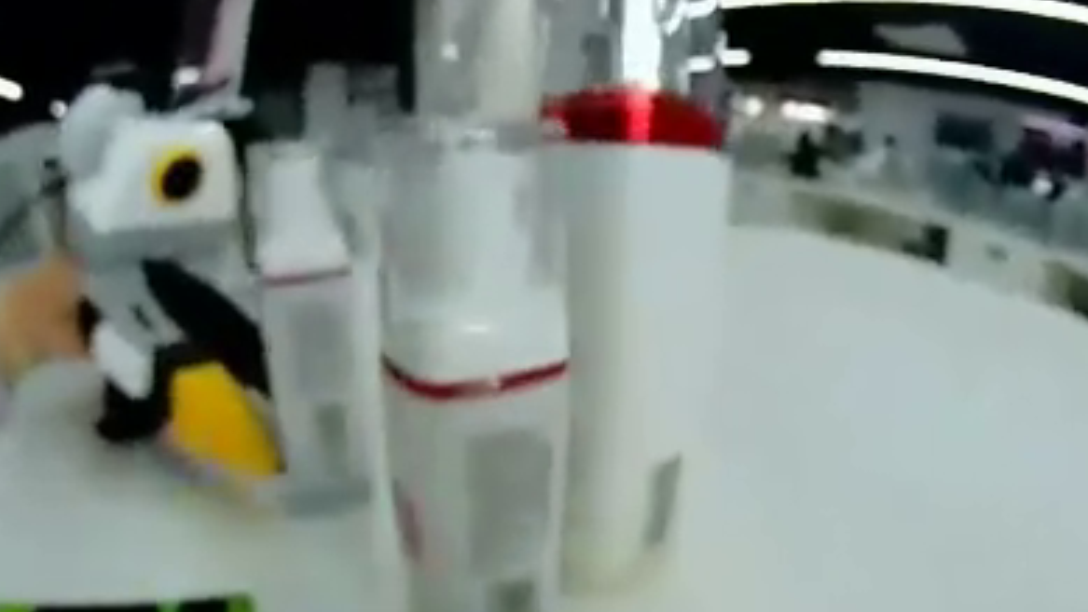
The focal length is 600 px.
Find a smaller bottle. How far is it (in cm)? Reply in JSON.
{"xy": [476, 306], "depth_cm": 8.7}
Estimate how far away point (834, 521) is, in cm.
18.3
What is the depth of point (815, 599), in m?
0.150
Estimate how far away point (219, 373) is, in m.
0.207
